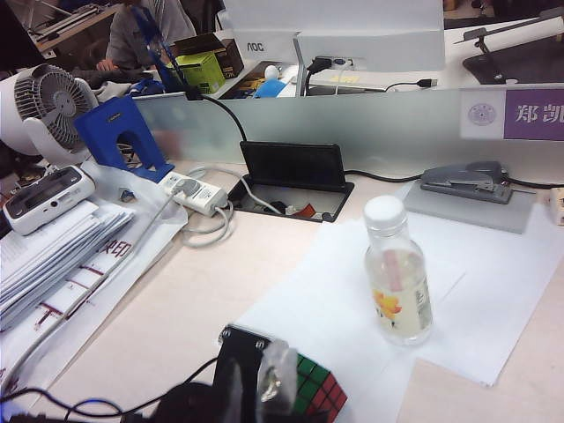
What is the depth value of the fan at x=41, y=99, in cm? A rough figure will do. 94 cm from the camera.
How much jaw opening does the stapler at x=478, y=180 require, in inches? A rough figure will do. Just about 2 in.
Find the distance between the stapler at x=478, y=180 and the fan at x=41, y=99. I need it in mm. Around 949 mm.
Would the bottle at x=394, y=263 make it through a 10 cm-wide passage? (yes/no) yes
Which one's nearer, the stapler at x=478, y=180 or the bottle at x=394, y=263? The bottle is closest.
